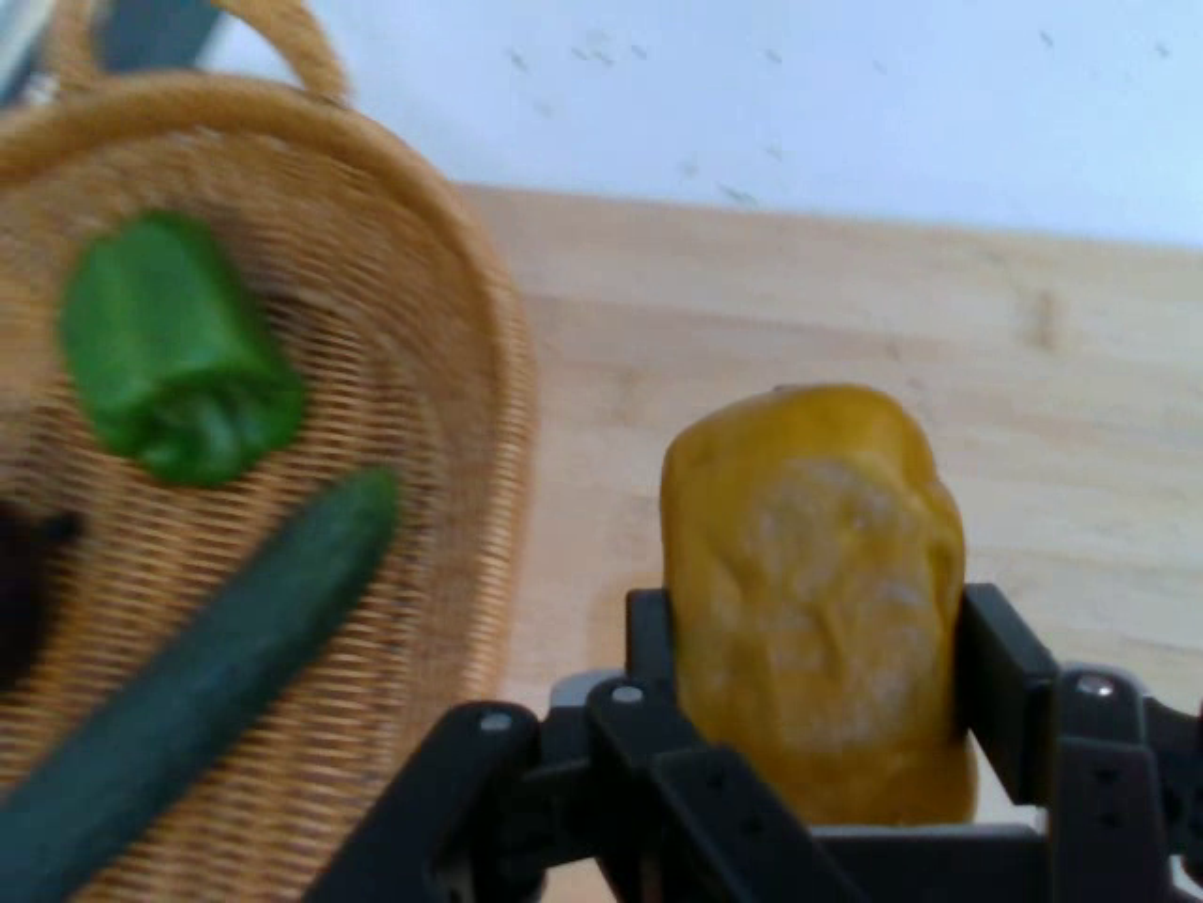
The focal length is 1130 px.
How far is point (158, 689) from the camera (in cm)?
33.9
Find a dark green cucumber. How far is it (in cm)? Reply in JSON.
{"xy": [190, 678], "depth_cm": 34.0}
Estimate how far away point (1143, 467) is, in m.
0.371
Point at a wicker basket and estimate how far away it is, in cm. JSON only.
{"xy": [452, 339], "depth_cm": 40.4}
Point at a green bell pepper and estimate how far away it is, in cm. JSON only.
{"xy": [170, 358], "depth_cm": 36.1}
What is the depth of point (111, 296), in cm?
37.1
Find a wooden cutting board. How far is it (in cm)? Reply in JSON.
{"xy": [846, 301], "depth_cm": 40.6}
